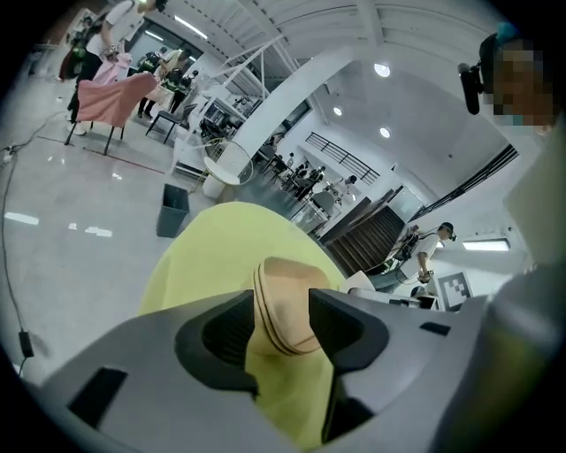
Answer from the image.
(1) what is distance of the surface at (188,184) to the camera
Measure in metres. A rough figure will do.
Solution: approx. 1.37 metres
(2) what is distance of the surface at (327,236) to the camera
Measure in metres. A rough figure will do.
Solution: approx. 2.59 metres
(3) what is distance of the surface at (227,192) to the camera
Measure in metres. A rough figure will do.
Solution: approx. 1.47 metres
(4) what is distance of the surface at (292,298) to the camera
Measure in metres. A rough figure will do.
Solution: approx. 0.18 metres
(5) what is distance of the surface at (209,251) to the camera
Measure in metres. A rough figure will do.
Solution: approx. 0.18 metres
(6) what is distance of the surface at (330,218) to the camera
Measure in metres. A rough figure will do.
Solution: approx. 2.67 metres
